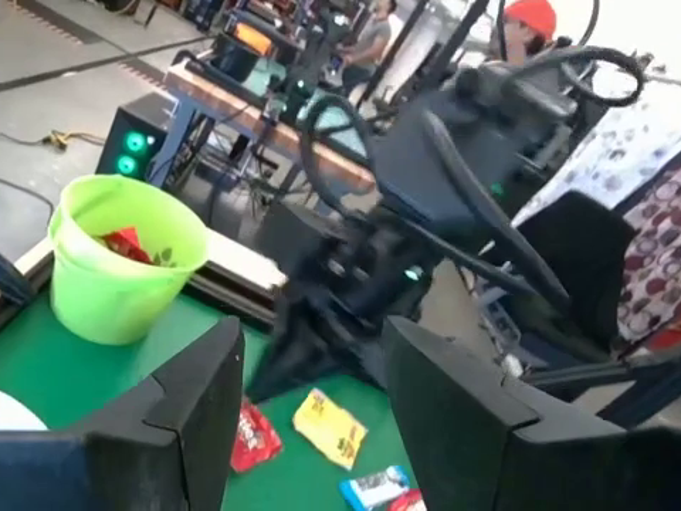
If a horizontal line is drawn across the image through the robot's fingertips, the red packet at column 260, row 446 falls below it.
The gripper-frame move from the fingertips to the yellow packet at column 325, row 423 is 4 cm to the right, 29 cm down and 32 cm forward.
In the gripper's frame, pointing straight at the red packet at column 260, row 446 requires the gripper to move down.
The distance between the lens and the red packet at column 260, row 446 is 44 cm.
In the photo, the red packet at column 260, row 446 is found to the left of the gripper.
